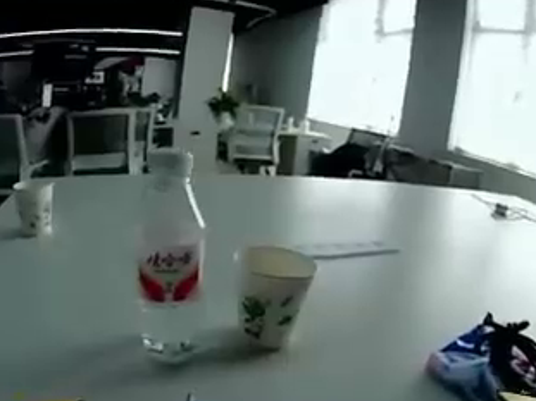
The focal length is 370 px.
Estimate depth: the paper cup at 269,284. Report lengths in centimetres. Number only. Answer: 30
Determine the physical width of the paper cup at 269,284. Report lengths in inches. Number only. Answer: 2
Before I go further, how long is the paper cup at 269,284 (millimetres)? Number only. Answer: 90
